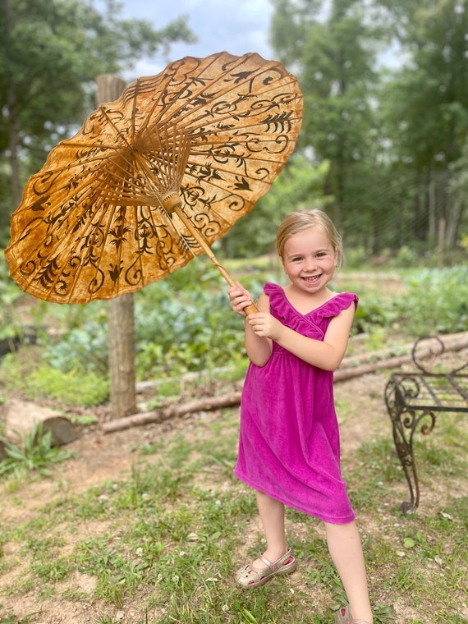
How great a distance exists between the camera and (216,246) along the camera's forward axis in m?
7.10

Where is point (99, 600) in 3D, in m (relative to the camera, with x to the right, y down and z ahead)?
(-0.61, 1.30, 2.04)

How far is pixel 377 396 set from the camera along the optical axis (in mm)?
4160

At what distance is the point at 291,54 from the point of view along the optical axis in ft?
82.0

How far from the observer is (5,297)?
499 centimetres

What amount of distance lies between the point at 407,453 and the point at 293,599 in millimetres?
1064

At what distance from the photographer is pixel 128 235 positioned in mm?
2045

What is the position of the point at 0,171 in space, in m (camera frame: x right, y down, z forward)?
(-10.14, -6.11, 19.67)

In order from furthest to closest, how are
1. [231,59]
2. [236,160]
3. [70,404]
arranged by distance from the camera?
[70,404] → [236,160] → [231,59]

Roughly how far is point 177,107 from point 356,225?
17.2m

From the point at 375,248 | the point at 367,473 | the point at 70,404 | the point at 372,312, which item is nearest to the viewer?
the point at 367,473

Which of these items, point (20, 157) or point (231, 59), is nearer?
point (231, 59)

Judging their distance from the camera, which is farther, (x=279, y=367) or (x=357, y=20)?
(x=357, y=20)

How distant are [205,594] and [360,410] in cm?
228

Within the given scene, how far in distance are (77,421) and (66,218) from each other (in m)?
2.68

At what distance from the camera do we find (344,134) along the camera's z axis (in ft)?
73.3

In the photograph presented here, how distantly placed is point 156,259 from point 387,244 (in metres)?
18.6

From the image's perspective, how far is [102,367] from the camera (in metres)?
4.90

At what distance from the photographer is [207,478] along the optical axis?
9.83 feet

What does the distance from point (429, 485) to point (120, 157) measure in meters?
2.53

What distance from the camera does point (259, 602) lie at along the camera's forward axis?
1.90 metres

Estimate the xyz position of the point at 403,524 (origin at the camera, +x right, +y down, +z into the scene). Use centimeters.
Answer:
(91, 113, 242)
